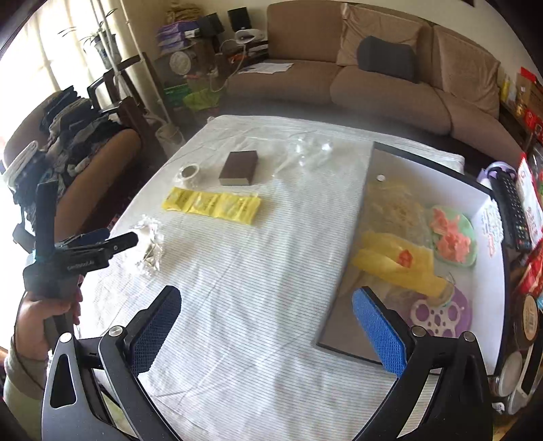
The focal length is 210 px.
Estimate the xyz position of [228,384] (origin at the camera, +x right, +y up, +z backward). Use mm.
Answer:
(-56, -233, -237)

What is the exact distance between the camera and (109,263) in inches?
15.24

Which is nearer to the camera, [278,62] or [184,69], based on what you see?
[278,62]

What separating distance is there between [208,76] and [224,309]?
4.588 feet

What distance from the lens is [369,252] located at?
0.207 m

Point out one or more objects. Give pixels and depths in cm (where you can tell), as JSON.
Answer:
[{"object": "chair", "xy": [107, 164], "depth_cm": 72.0}, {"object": "sofa", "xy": [373, 85], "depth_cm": 74.4}, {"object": "green dish", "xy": [468, 237]}, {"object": "clear packet", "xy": [151, 246]}, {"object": "crumpled clear wrapper", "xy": [311, 149]}, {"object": "remote", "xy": [512, 207]}]

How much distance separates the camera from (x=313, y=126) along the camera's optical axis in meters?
0.529

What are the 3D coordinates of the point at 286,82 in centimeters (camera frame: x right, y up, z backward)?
(9.7, 72.0, -87.0)

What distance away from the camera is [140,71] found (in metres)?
1.076

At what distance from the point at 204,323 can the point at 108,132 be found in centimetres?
104.2

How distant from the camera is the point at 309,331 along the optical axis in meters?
0.271

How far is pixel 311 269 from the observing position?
324mm

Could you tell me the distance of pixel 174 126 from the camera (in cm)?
120.7

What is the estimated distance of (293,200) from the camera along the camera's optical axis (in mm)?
404

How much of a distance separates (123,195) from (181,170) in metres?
0.617

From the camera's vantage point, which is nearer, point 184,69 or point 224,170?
point 224,170

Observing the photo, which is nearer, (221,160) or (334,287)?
(334,287)

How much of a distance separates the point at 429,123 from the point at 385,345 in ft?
3.451
